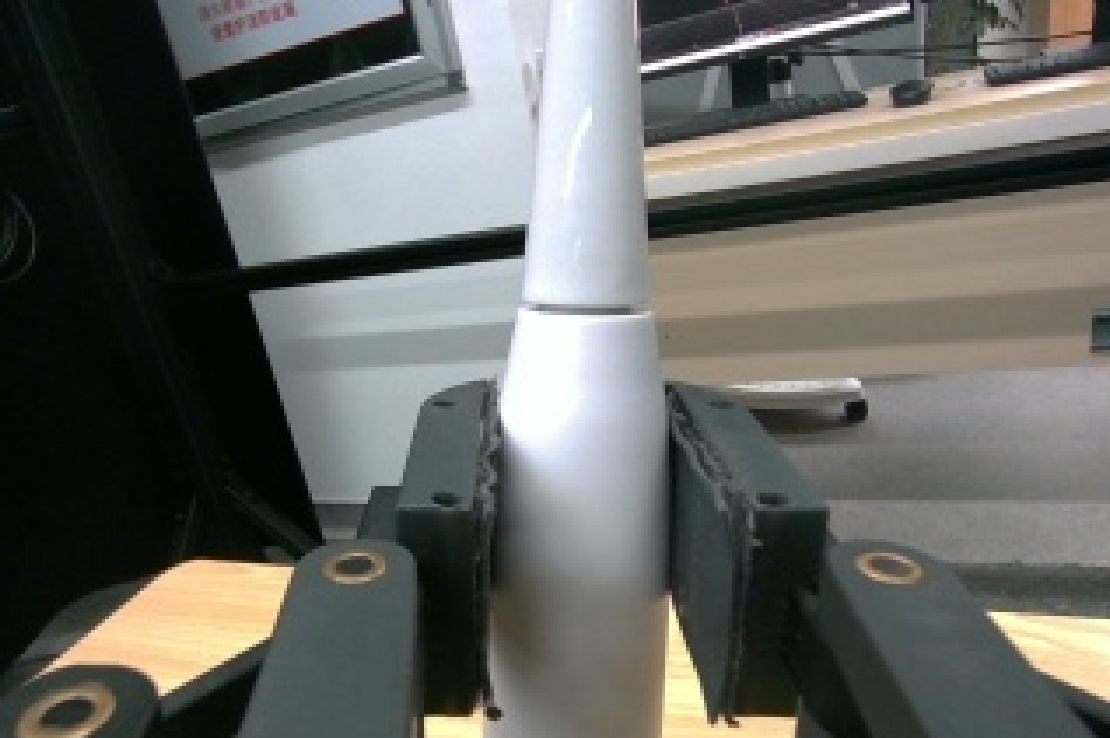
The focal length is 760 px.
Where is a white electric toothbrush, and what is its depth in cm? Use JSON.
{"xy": [579, 505], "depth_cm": 9.3}
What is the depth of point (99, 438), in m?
1.424
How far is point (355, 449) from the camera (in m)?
1.714
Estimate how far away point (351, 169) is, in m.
1.443
